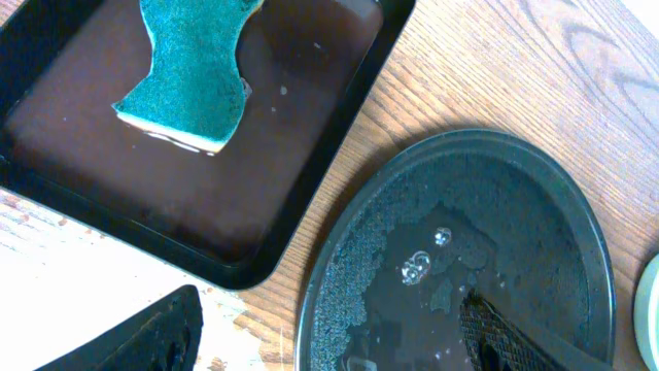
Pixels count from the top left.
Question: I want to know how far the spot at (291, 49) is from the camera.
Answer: about 10.3 inches

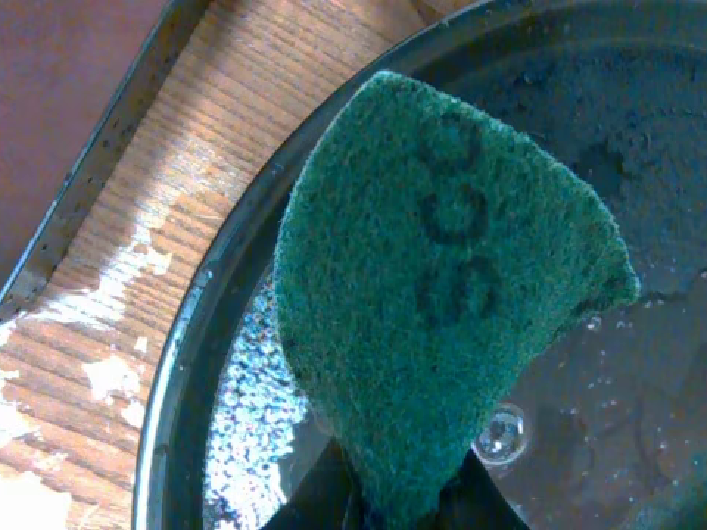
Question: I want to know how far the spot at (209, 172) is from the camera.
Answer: about 6.1 inches

